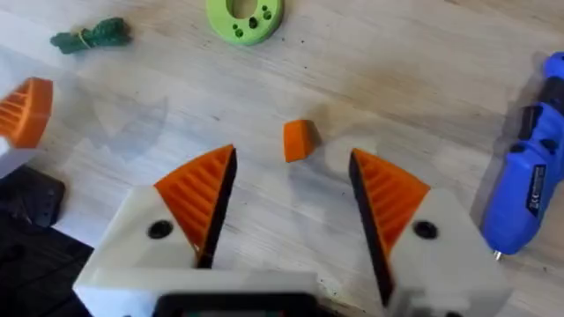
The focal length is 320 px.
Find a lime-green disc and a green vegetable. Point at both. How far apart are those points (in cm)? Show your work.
Lime-green disc: at (245, 13), depth ≈ 39.3 cm
Green vegetable: at (88, 35), depth ≈ 41.0 cm
Offset across the image ≈ 20.2 cm
Depth offset = 41.0 − 39.3 = 1.7 cm
Straight-line distance = √(offset across the image² + depth offset²) = √(20.2² + 1.7²) = 20.3 cm
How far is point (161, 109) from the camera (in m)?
0.424
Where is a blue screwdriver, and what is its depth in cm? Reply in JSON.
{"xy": [529, 184], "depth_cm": 31.5}
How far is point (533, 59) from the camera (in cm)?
34.5
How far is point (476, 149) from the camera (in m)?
0.360
